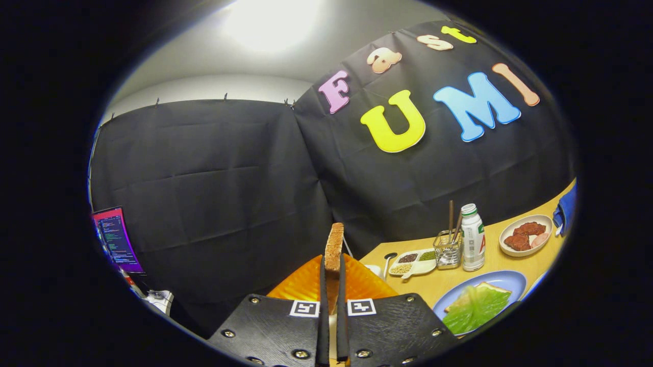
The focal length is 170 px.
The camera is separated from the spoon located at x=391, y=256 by 23.5 inches.
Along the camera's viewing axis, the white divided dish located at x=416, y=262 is 17.3 inches out.
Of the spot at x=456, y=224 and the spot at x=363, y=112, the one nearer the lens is the spot at x=456, y=224.
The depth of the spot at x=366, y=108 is 32.6 inches.
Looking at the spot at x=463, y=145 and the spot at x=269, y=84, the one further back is the spot at x=269, y=84.
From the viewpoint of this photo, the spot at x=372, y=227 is 36.5 inches away.
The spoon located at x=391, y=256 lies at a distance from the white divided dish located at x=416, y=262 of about 6.6 inches.
